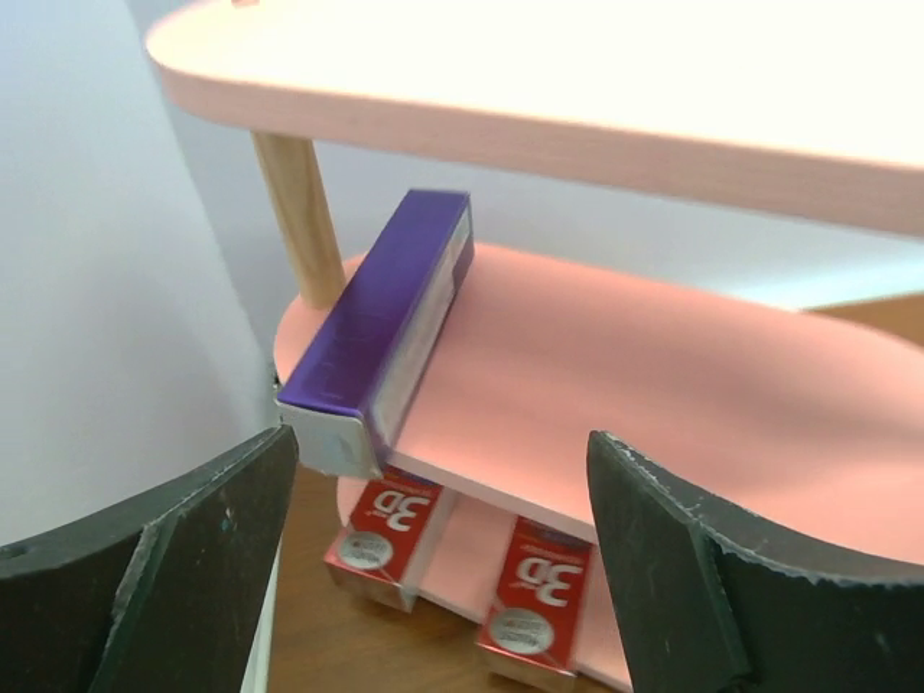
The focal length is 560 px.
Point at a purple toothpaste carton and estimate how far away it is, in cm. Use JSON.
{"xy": [344, 400], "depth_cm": 23.3}
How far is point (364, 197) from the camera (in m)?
0.497
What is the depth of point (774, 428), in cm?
26.4
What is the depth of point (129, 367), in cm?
33.9
